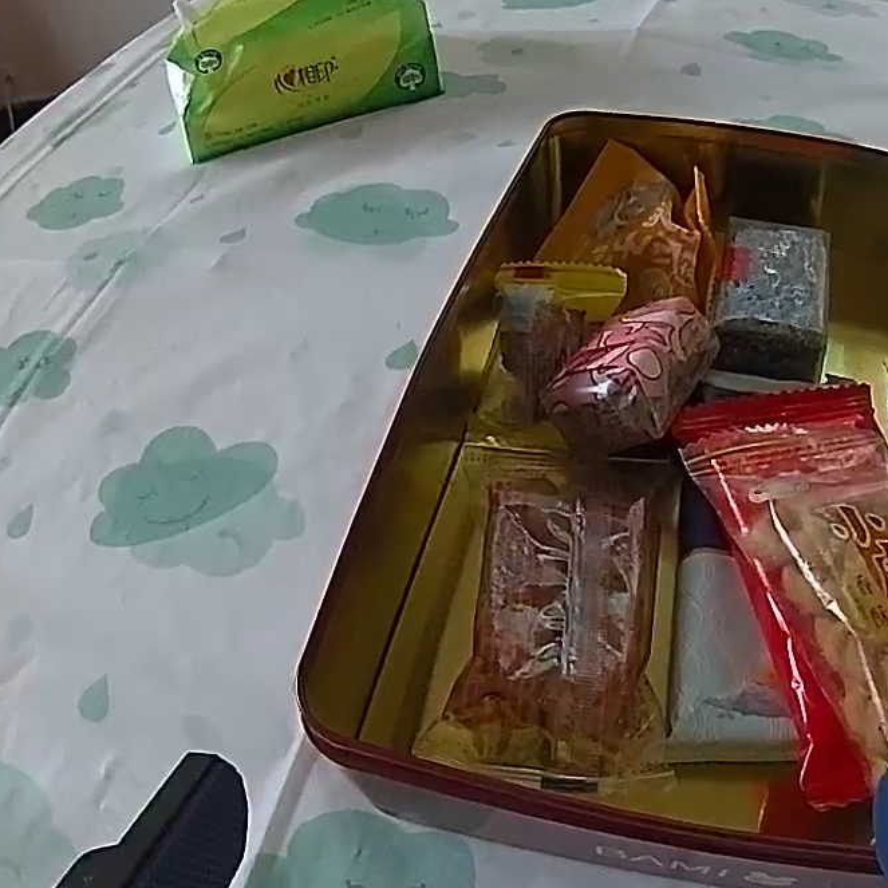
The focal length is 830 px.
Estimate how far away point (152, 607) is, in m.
0.224
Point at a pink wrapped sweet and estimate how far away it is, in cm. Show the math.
Pixel: (631, 378)
Endpoints: (593, 335), (674, 416)
Apparent size = √((674 - 593)² + (416 - 335)²) = 115 px
Physical size ≈ 3.1 cm
Depth = focal length × physical size / apparent size = 830 × 3.1 / 115 = 22.4 cm
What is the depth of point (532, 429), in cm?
24.4
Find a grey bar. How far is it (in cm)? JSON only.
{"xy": [772, 291], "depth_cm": 24.5}
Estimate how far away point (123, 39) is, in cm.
137.5
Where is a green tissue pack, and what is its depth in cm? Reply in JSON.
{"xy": [306, 74], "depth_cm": 34.2}
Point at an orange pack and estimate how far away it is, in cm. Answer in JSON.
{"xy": [624, 228], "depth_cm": 26.5}
